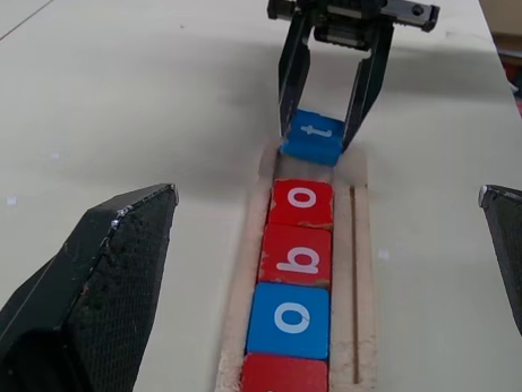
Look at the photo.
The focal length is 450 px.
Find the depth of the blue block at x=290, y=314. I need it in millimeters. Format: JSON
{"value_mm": 177}
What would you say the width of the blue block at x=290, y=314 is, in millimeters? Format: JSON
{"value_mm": 30}
